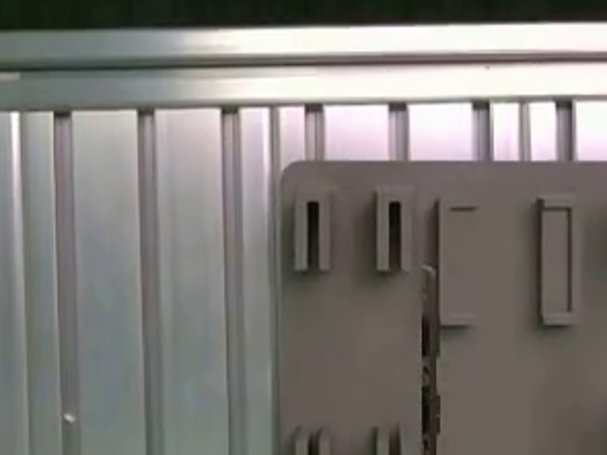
From pixel (87, 274) to the tray at (548, 402) it is 22.4 cm.
From pixel (529, 122) to pixel (27, 141) it is 23.7 cm.
From pixel (373, 307) to pixel (93, 99) it is 16.3 cm.
